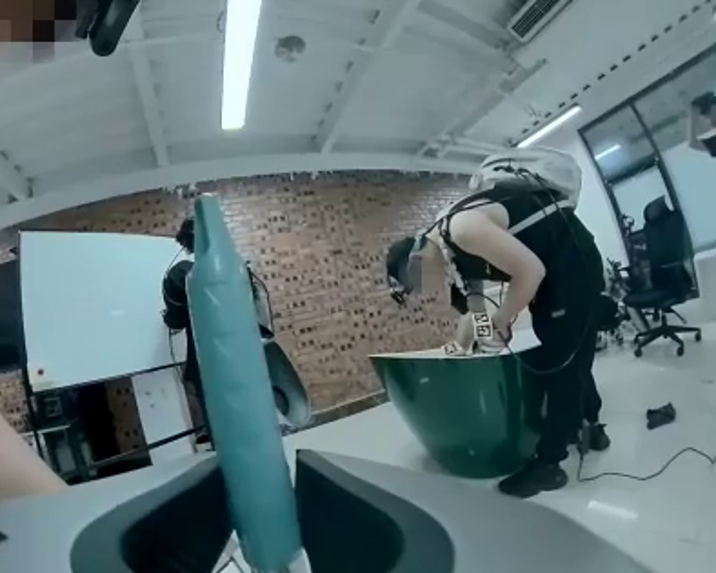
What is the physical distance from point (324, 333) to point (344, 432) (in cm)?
85.0

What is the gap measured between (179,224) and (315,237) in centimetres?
124.4

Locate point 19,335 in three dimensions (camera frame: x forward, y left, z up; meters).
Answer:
(0.620, 1.511, -0.189)

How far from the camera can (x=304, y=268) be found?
8.045 ft

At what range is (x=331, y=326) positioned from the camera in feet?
8.049

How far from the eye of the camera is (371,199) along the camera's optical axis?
2999 mm

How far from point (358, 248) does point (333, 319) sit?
2.503 ft

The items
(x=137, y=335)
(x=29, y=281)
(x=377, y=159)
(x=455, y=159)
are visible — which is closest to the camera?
(x=29, y=281)

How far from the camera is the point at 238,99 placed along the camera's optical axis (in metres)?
1.550

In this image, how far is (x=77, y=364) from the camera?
82.1cm

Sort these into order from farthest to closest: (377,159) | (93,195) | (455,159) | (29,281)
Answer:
(455,159)
(377,159)
(93,195)
(29,281)

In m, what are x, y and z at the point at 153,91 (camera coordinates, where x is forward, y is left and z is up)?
(1.342, 1.262, 1.410)

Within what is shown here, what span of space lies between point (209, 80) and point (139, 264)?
1538 millimetres

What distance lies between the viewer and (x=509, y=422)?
3.325ft

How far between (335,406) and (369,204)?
204.7 cm

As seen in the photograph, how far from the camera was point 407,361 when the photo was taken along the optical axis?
1.041m

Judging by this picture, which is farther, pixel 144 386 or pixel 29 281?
pixel 144 386

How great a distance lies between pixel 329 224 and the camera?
2.679 metres

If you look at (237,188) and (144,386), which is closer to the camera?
(144,386)

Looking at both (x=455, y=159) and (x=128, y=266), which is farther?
(x=455, y=159)

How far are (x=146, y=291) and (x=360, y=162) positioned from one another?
2.583 meters

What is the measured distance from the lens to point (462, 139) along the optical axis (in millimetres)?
3362

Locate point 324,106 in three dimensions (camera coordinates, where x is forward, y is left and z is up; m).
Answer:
(2.450, 0.226, 1.728)
